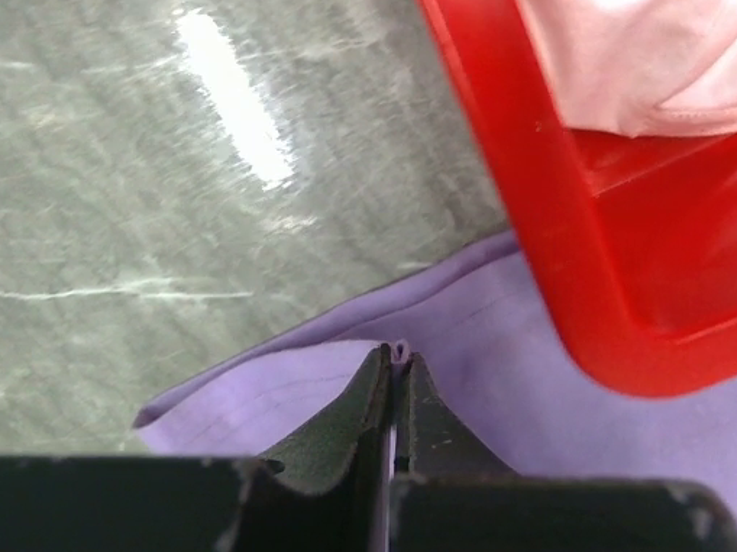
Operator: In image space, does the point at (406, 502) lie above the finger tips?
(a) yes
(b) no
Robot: b
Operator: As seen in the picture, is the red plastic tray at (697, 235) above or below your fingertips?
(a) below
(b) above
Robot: b
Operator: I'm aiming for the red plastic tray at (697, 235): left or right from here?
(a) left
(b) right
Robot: b
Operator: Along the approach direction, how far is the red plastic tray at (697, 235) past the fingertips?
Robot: 24 millimeters.
